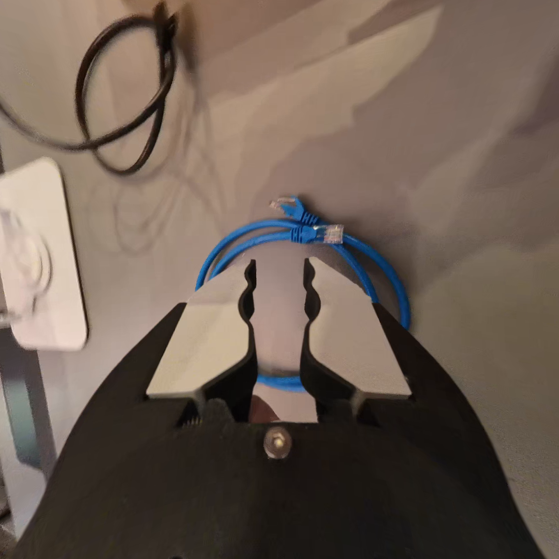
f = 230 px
The real-world distance between the point at x=509, y=276 and the point at x=364, y=350 is approximately 13 cm.
By my estimate, the point at x=509, y=276 is 14 cm from the camera.
The picture puts the point at x=273, y=58 at a depth of 17 cm.
